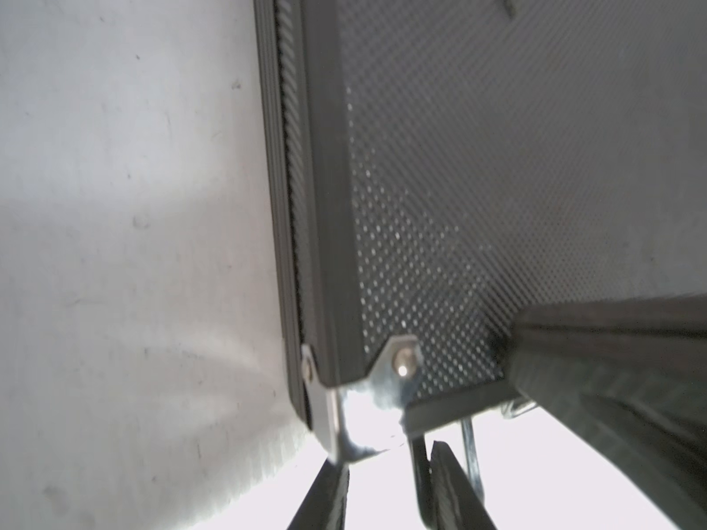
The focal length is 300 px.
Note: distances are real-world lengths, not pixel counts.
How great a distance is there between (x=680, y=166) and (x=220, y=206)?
0.636 ft

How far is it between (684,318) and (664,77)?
136 mm

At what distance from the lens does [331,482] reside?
0.234 ft

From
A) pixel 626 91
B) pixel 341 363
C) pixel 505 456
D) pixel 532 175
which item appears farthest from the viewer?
pixel 505 456

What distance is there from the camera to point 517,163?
0.092 m

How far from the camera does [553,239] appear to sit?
0.314ft

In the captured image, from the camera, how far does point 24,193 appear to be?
81mm

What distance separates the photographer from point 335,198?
0.069 m

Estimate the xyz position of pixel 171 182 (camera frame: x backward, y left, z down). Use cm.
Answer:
(-9.6, 5.7, -2.4)

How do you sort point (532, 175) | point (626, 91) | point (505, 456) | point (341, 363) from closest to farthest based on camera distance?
point (341, 363) < point (532, 175) < point (626, 91) < point (505, 456)

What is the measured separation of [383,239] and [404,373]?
31 mm

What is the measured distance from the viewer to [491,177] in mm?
87

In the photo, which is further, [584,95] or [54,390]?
[584,95]

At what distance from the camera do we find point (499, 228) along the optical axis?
0.283 ft

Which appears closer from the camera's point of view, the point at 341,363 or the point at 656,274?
the point at 341,363

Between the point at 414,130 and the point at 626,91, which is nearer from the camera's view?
the point at 414,130

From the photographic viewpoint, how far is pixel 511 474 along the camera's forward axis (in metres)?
0.157

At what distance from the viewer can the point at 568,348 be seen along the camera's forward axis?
0.063 m

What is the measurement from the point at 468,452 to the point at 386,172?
13.5 centimetres

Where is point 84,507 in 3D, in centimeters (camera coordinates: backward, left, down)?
(-8.2, 7.5, 6.3)

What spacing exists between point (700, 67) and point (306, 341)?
0.217 meters

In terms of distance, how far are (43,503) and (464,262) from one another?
0.419 ft

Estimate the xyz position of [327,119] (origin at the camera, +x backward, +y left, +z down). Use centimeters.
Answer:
(-6.9, 0.6, -3.1)
